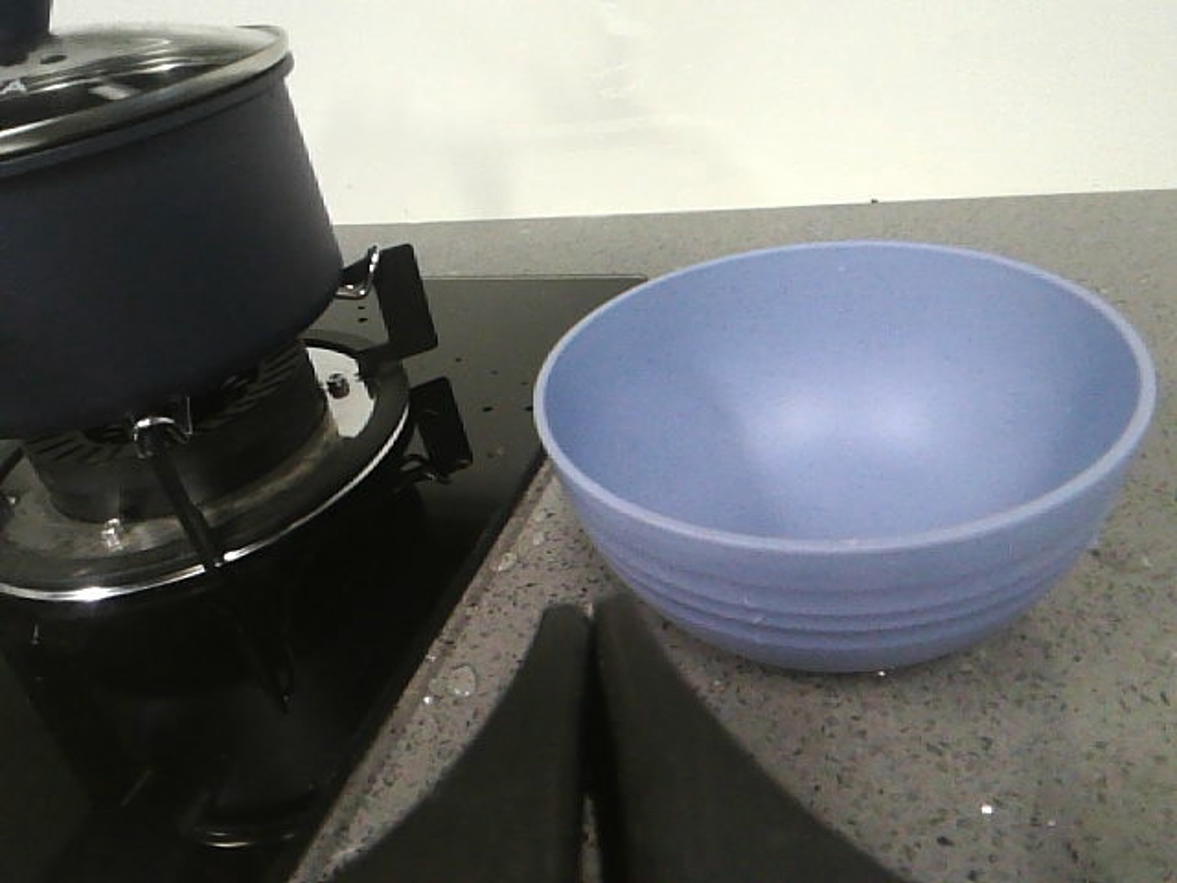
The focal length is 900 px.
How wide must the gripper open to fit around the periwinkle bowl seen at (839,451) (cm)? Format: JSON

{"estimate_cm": 12.0}

